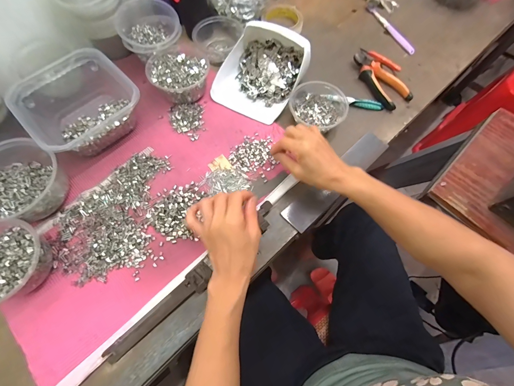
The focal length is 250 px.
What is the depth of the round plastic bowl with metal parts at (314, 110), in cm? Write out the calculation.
Opposite edges: (288, 105), (348, 105)
Actual span parallel to the image plane ~ 11.6 cm
Span in pixels = 348 - 288 = 60 px
Depth = focal length * actual span / span in pixels = 250 * 11.6 / 60 = 48.3 cm
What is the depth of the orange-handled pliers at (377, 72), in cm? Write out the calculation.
Opposite edges: (358, 51), (408, 101)
Actual span parallel to the image plane ~ 15.4 cm
Span in pixels = sqrt((408 - 358)**2 + (101 - 51)**2) = 71 px
Depth = focal length * actual span / span in pixels = 250 * 15.4 / 71 = 54.2 cm
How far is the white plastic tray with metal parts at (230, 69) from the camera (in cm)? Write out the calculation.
Opposite edges: (288, 29), (237, 112)
Actual span parallel to the image plane ~ 19.5 cm
Span in pixels = sqrt((288 - 237)**2 + (112 - 29)**2) = 97 px
Depth = focal length * actual span / span in pixels = 250 * 19.5 / 97 = 50.3 cm
